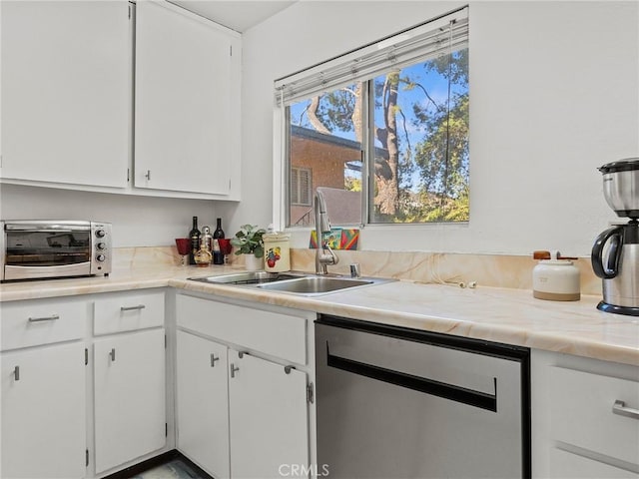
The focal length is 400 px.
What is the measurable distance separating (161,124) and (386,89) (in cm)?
128

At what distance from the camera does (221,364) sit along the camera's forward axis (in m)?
1.68

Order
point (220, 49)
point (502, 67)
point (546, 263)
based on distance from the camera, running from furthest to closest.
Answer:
point (220, 49)
point (502, 67)
point (546, 263)

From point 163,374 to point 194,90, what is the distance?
5.40 feet

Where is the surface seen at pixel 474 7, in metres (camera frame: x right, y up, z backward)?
(0.63, 0.94, -1.61)

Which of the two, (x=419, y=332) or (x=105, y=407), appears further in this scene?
(x=105, y=407)

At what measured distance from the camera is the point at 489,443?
0.92 metres

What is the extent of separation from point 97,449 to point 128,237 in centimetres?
119

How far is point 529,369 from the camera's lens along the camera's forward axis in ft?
2.90

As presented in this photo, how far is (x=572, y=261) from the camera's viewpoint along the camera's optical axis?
4.26ft

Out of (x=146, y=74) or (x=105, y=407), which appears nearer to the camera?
(x=105, y=407)

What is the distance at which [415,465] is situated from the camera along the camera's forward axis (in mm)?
1057

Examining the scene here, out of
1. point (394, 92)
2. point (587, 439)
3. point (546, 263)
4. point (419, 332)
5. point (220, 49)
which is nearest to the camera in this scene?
point (587, 439)

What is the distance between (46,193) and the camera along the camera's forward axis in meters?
2.11

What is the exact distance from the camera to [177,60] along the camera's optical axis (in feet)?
7.71

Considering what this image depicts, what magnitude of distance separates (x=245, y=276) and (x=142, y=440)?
0.90 metres

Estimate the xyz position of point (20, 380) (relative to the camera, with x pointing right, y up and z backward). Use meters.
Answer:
(-1.14, -0.54, -1.53)

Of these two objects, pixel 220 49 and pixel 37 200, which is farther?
pixel 220 49

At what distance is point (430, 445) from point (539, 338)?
41 centimetres

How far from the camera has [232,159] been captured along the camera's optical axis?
104 inches

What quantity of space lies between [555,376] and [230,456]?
132cm

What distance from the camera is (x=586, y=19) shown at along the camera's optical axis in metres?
1.35

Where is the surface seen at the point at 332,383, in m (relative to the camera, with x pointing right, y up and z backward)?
(0.04, -0.45, -1.25)
